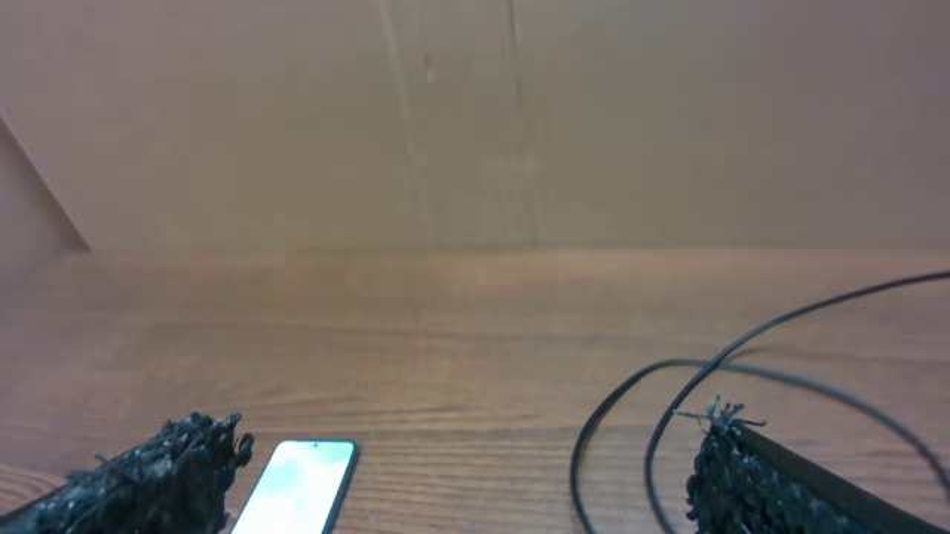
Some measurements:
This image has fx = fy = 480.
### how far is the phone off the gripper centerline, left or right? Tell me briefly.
13.5 cm left to line up with the phone.

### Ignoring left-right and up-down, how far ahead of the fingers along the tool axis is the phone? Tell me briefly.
Close to 18.3 cm.

